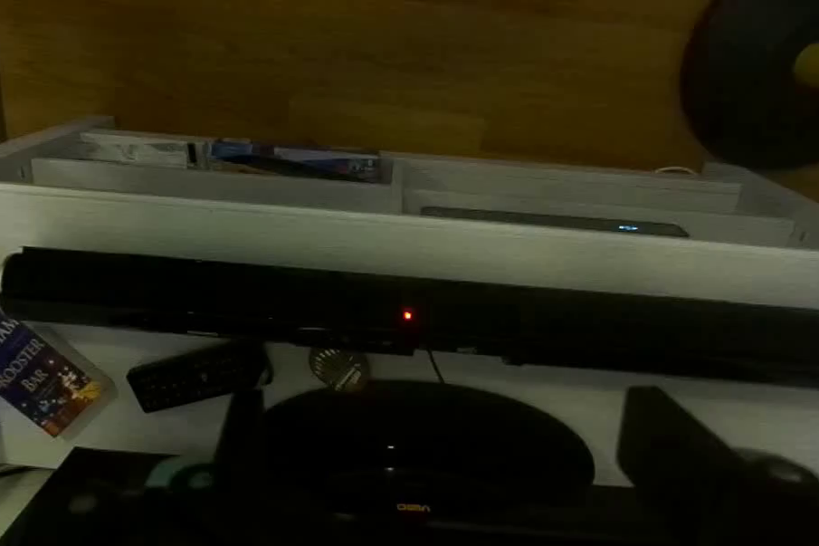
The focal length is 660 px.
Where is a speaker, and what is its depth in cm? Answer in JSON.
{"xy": [244, 294], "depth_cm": 62.4}
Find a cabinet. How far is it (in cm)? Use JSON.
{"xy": [190, 232], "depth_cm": 67.6}
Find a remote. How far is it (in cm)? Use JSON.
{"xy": [195, 377], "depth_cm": 73.6}
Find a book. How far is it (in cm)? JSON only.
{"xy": [14, 358], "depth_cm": 72.2}
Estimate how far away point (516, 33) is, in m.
1.112
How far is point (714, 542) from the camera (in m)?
0.092
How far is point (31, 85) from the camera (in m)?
1.231
